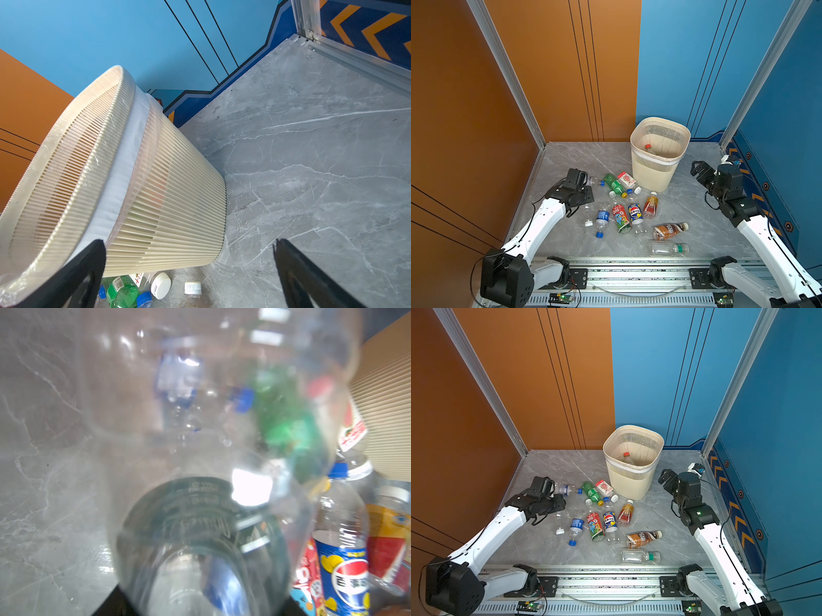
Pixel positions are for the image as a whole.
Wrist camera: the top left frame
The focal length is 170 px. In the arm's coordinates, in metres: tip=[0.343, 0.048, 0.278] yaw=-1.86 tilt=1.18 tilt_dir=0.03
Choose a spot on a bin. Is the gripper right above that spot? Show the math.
Bin: pixel (162, 200)
Going straight down, the gripper lands at: (289, 265)
Gap right in the image ≈ -0.085 m
Gap up in the image ≈ 0.060 m
Image right, in the arm's axes = (cos(yaw), sin(yaw)) = (cos(-1.86), sin(-1.86)) = (-0.285, -0.958)
Image up, in the arm's axes = (-sin(yaw), cos(yaw)) = (0.958, -0.285)
Move = gap right · image right + gap up · image up = -0.085 · (-0.285, -0.958) + 0.060 · (0.958, -0.285) = (0.082, 0.064) m
New position = tip + move = (0.343, 0.048) + (0.082, 0.064) = (0.425, 0.112) m
Distance to move = √(0.082² + 0.064²) = 0.104 m
Lined up (within 0.02 m)? 0.104 ≥ 0.02, so no
